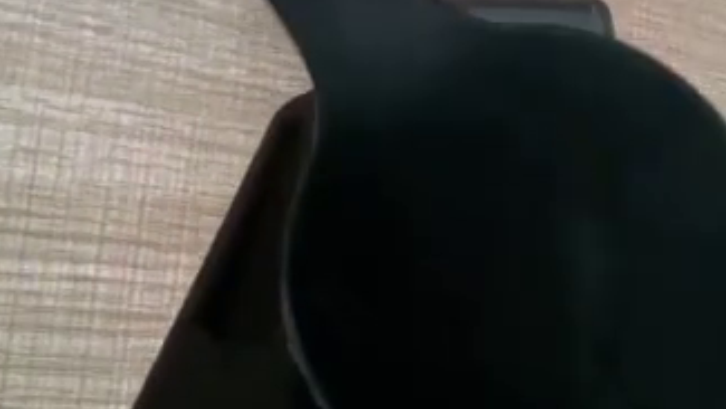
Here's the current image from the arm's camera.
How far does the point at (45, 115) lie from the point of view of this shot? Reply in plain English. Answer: The point at (45, 115) sits 15.4 cm from the camera.
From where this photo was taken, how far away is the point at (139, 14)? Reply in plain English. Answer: In camera coordinates, the point at (139, 14) has a depth of 16.0 cm.
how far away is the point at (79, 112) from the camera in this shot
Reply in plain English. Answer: Along the camera's viewing axis, the point at (79, 112) is 15.7 cm out.
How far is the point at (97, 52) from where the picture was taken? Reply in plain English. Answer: The point at (97, 52) lies at roughly 15.8 cm from the camera.
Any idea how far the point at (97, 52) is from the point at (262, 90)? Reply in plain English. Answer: As the crow flies, the point at (97, 52) to the point at (262, 90) is 3.8 cm.
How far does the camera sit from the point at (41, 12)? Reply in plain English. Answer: The point at (41, 12) has a depth from the camera of 15.3 cm.
